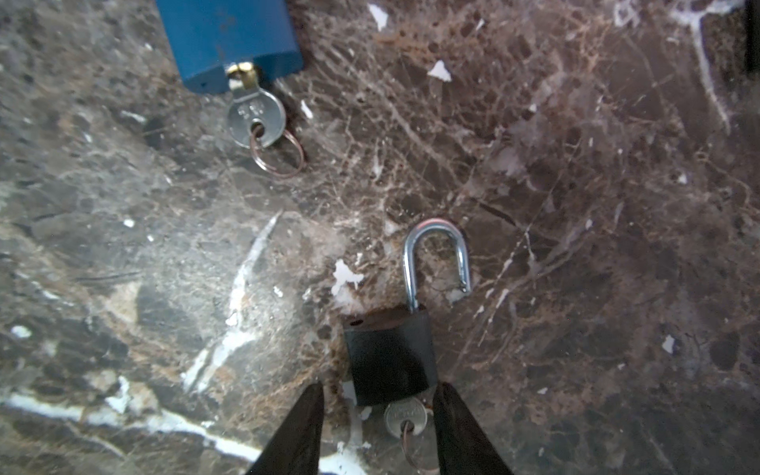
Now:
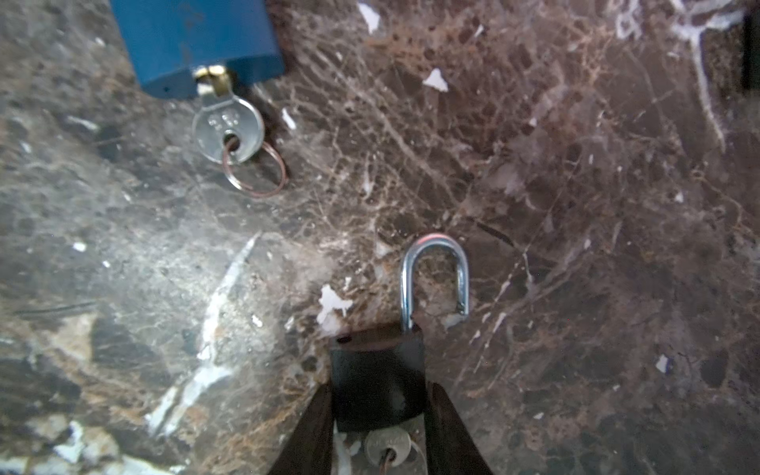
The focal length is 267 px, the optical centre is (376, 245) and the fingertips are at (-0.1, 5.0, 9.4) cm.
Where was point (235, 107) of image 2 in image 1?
[261, 98]
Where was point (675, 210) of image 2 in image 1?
[679, 191]
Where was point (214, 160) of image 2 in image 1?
[243, 145]
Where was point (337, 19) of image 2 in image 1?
[350, 19]
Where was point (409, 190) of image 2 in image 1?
[415, 173]
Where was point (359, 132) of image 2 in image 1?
[369, 120]
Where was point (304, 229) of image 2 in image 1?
[320, 208]
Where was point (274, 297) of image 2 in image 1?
[293, 270]
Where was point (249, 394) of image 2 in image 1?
[270, 358]
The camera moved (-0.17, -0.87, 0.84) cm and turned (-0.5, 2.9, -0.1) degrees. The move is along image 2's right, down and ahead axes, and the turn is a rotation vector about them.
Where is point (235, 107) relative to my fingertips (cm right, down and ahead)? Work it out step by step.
Match in image 1: (261, 98)
Lens distortion: small, but non-square pixels can throw off triangulation
Estimated depth ≈ 7.5 cm
Right of the camera ≈ -4.0 cm
Down from the camera ≈ -3.7 cm
Offset = (right, down, depth) - fingertips = (-4.0, -3.7, 7.5) - (-0.1, 5.0, 9.4) = (-3.9, -8.7, -1.9) cm
Would the fingertips close on that exact spot? no
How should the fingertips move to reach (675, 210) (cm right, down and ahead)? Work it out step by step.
Match in image 1: (679, 191)
Lens distortion: small
Corrected for the turn = (679, 191) rotated by (0.5, -2.9, 0.1) degrees = (650, 192)
Shift in x = 650 - 675 = -25 px
Pixels from centre = 650 - 376 = 274 px
Depth = (focal length × move right - pixels from centre × move ahead) / shift = (267 × (-0.17) - 274 × 0.84) / (-25) = (-45.39 - 230.16) / (-25) = -275.55 / (-25) = 11.0 cm
Right of the camera = (x - centre x) × depth / focal length = (675 - 376) × 11.0 / 267 = 12.3 cm
Down from the camera = (y - centre y) × depth / focal length = (210 - 245) × 11.0 / 267 = -1.4 cm
Offset = (right, down, depth) - fingertips = (12.3, -1.4, 11.0) - (-0.1, 5.0, 9.4) = (12.4, -6.4, 1.6) cm
Would the fingertips close on that exact spot? no
